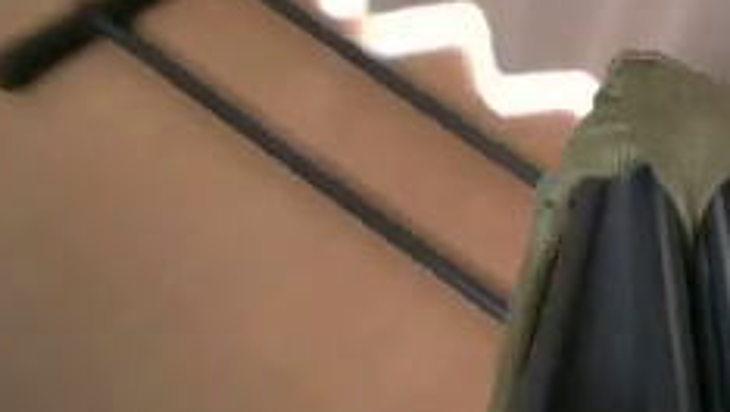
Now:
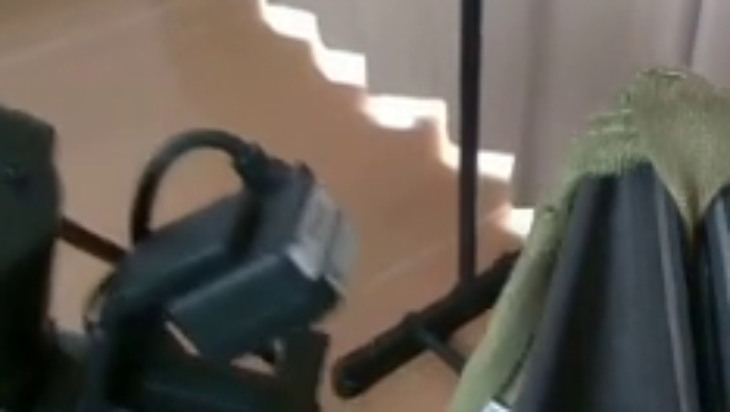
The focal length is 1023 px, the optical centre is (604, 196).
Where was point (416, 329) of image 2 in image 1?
[89, 15]
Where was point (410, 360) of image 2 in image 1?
[84, 47]
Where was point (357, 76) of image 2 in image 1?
out of view
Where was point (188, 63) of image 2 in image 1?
out of view
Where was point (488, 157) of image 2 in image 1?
out of view
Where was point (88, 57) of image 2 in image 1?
out of view
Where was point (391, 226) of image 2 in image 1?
out of view
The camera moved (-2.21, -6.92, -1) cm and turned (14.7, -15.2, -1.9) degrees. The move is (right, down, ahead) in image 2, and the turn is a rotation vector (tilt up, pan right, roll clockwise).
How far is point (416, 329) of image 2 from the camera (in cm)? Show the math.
In image 1: (89, 15)
Lens distortion: small
Without the rotation = (89, 15) rotated by (-14.7, 15.2, 1.9) degrees = (402, 274)
Parallax in y = 274 - 329 = -55 px
Pixels from centre = 274 - 196 = 78 px
Depth = (focal length · move down - pixels from centre · move ahead) / parallax = (1023 · (-6.92) - 78 · (-1)) / (-55) = (-7079.16 - (-78)) / (-55) = -7001.16 / (-55) = 127.3 cm
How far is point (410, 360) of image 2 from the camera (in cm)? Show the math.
In image 1: (84, 47)
Lens distortion: small
Without the rotation = (84, 47) rotated by (-14.7, 15.2, 1.9) degrees = (395, 303)
Parallax in y = 303 - 360 = -57 px
Pixels from centre = 303 - 196 = 107 px
Depth = (focal length · move down - pixels from centre · move ahead) / parallax = (1023 · (-6.92) - 107 · (-1)) / (-57) = (-7079.16 - (-107)) / (-57) = -6972.16 / (-57) = 122.3 cm
